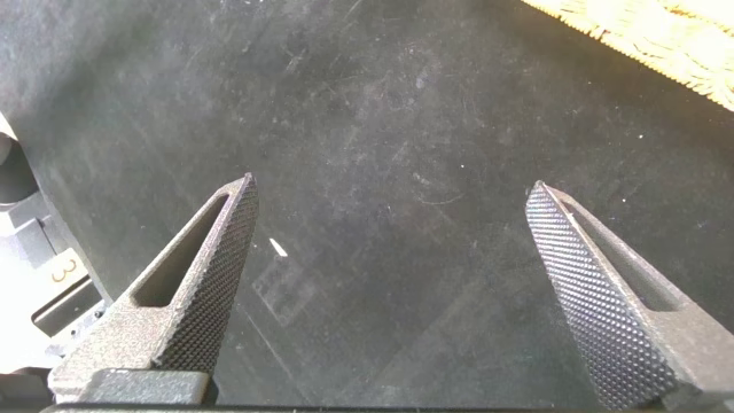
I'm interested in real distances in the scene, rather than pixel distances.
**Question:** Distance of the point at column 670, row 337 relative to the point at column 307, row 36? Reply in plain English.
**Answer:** About 33.6 cm.

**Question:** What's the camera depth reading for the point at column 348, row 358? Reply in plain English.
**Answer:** The point at column 348, row 358 sits about 28.4 cm away.

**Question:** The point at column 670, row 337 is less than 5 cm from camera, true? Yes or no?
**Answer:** no

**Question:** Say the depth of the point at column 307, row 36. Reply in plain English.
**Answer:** Approximately 33.4 cm.

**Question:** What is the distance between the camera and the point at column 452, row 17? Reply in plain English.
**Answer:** The point at column 452, row 17 sits about 28.0 cm away.

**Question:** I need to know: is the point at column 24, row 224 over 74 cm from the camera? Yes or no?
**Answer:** no

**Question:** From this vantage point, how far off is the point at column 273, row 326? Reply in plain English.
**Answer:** Depth: 31.5 cm.

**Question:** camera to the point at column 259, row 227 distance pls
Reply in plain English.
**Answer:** About 33.2 cm.

